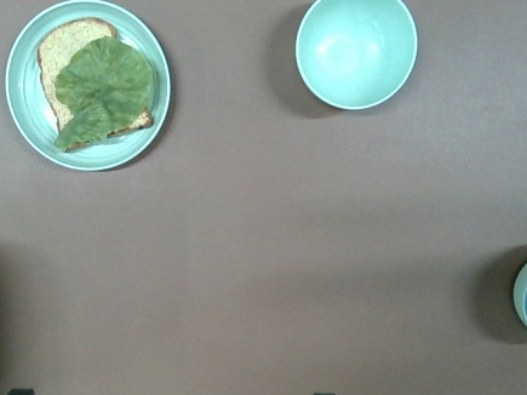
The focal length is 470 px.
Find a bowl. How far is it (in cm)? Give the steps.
Pixel: (357, 35)
Edges: (296, 46), (416, 46)
Span in the image = 416 - 296 = 120 px
Physical span: about 13.4 cm
Depth = focal length * physical span / span in the image = 470 * 13.4 / 120 = 52.5 cm
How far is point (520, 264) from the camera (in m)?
0.61
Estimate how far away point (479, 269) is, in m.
0.62
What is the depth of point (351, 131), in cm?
59.0
